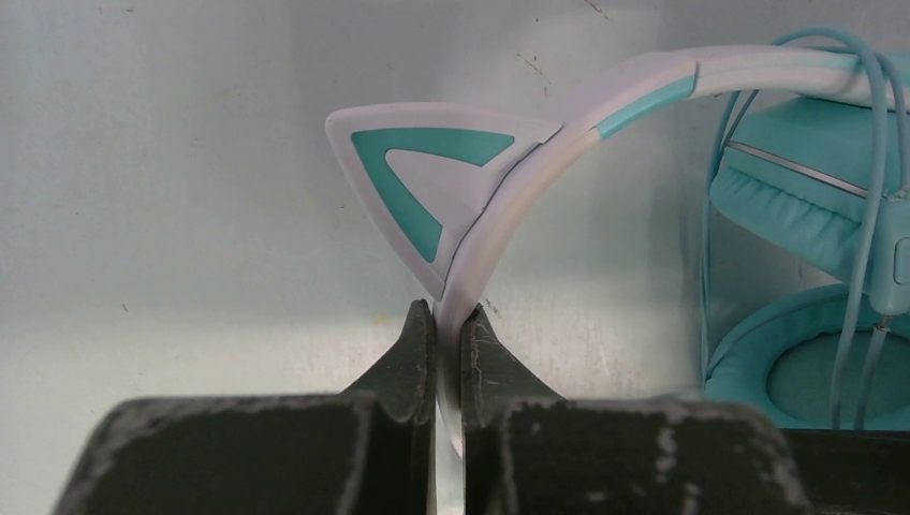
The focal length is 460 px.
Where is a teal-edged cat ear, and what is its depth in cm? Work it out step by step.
Pixel: (424, 177)
Edges: (348, 108), (487, 204)
Span in pixels = √((487 − 348)² + (204 − 108)²) = 169 px
True span ≈ 3.9 cm
Distance = focal length × true span / span in pixels = 460 × 3.9 / 169 = 10.6 cm
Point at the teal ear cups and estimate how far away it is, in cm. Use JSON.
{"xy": [805, 182], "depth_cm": 11.5}
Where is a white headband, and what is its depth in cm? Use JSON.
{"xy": [503, 204], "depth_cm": 11.1}
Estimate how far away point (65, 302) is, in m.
0.160
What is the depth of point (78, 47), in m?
0.144
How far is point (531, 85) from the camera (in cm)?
16.3
